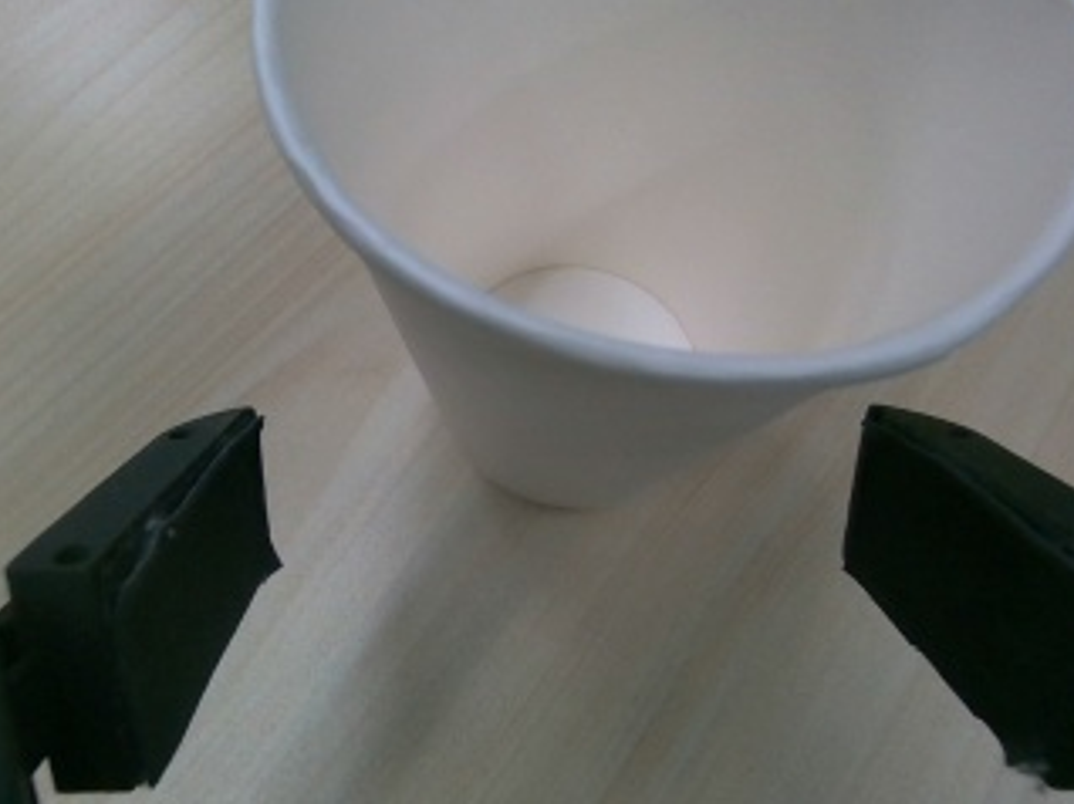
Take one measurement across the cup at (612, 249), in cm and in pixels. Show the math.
Physical size ≈ 6.6 cm
Edge pixels: (356, 249), (1062, 249)
Apparent size = 1062 - 356 = 706 px
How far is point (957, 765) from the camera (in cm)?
15.0
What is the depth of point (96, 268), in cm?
18.9
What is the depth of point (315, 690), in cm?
15.4
